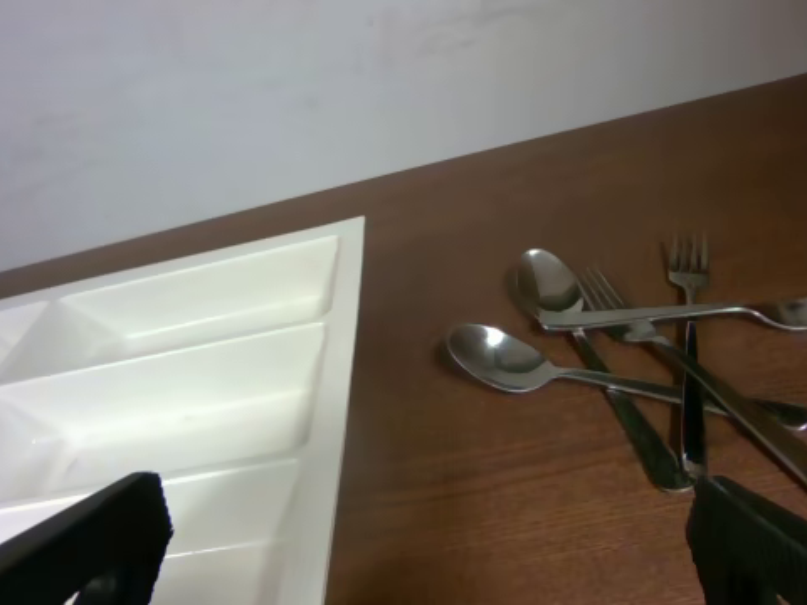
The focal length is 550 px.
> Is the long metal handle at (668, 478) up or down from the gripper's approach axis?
Down.
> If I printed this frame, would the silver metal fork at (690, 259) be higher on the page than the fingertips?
Yes.
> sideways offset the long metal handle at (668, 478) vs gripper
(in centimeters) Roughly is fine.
Right: 12 cm.
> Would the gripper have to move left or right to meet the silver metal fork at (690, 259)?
Right.
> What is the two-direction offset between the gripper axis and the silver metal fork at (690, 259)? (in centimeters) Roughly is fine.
Right: 19 cm, down: 6 cm.
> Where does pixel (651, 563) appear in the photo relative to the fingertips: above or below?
Below.
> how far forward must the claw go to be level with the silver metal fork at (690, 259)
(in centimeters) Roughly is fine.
29 cm.
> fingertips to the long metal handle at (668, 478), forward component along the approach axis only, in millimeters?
127 mm.
